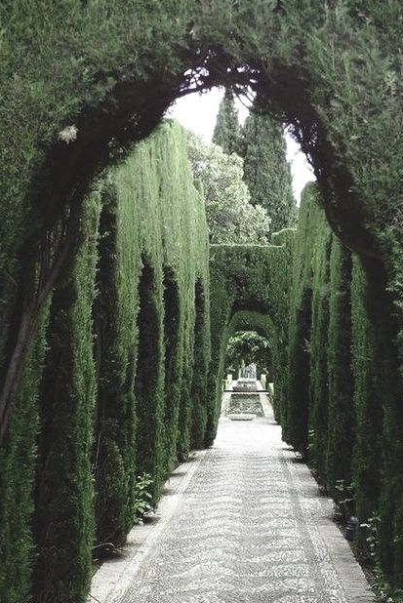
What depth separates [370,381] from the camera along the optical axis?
6.88 meters

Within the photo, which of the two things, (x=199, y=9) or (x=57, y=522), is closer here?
(x=199, y=9)

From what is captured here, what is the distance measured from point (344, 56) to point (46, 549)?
401cm

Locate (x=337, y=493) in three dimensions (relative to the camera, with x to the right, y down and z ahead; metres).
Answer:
(1.71, 2.42, 9.31)

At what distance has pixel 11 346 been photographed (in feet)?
12.2

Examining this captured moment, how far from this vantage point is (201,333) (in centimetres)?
1747

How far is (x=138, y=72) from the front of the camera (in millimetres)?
3422

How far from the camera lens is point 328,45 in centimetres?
337

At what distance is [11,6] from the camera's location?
137 inches

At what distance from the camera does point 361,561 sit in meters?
7.23

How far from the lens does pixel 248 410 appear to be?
3330 centimetres

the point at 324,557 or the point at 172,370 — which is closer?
the point at 324,557

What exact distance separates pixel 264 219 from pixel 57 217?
33.4 m

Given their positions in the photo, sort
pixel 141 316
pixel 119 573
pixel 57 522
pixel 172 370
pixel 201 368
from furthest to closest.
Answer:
pixel 201 368, pixel 172 370, pixel 141 316, pixel 119 573, pixel 57 522

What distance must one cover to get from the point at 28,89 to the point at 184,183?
1089 cm

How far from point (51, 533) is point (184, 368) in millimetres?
8787

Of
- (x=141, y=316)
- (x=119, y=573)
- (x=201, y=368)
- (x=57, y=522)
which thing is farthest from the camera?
(x=201, y=368)

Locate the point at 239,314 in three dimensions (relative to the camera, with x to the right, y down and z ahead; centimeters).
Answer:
(125, 44, 2443)

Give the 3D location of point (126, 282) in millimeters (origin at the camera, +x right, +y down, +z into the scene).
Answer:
(-769, -194, 7609)

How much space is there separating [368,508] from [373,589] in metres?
0.83

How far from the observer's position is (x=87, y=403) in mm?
5811

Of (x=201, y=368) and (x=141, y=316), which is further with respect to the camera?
(x=201, y=368)

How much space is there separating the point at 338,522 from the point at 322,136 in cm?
691
